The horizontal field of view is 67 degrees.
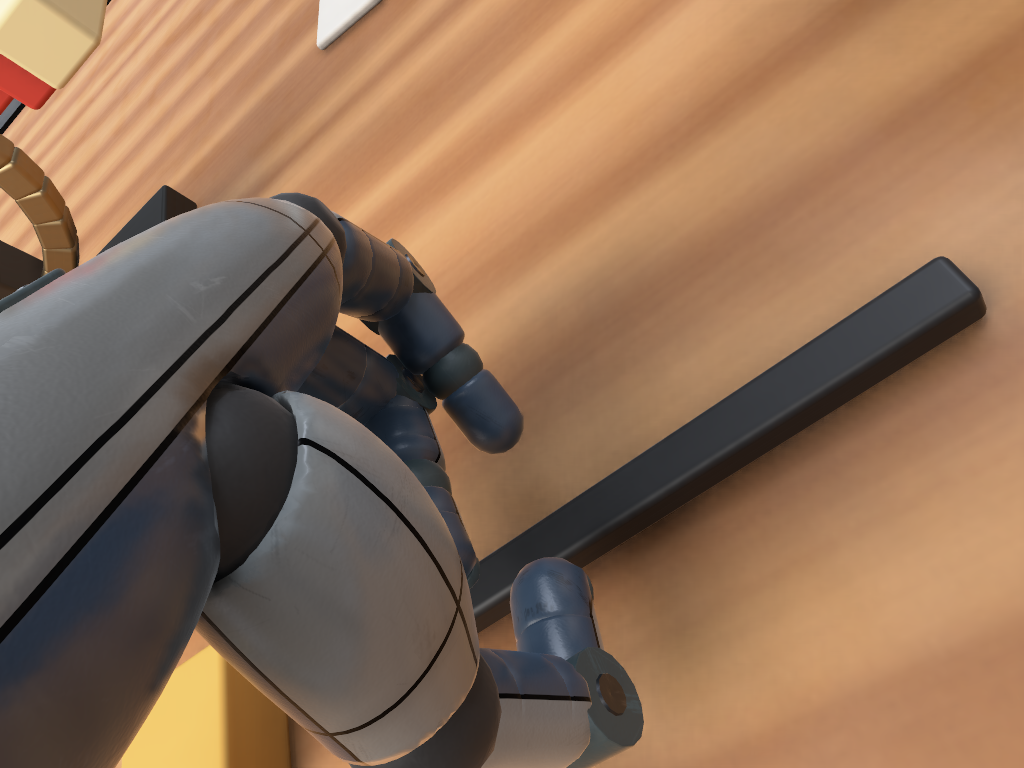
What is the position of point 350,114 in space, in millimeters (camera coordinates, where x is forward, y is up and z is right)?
(334, 116, -69)

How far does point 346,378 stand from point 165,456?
8.5 cm

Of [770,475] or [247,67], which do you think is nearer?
[770,475]

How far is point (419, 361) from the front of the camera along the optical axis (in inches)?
6.66

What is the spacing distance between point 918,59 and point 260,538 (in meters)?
0.175

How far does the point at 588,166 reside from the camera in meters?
0.228

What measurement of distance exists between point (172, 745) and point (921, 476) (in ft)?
0.629

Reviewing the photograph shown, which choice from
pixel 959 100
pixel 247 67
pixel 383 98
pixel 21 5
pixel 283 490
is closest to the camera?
pixel 283 490

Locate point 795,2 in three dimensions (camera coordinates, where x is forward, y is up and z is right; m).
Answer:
(0.204, 0.100, 0.074)

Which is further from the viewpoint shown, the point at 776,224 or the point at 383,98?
the point at 383,98

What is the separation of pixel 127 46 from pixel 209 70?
0.206m

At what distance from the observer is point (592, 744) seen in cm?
12.3

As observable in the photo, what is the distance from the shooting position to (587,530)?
167mm

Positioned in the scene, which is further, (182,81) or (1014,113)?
(182,81)

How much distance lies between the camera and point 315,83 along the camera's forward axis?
36.9 cm

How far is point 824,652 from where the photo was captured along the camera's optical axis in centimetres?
13.8

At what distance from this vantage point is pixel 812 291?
0.168m

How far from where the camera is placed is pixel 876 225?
165mm

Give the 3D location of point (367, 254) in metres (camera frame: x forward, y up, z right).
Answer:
(0.142, 0.024, -0.027)

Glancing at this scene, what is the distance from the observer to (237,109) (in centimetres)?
41.7

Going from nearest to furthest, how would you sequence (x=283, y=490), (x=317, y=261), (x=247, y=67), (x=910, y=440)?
(x=283, y=490), (x=317, y=261), (x=910, y=440), (x=247, y=67)

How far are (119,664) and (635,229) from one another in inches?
6.72

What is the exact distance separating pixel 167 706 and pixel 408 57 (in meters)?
0.255
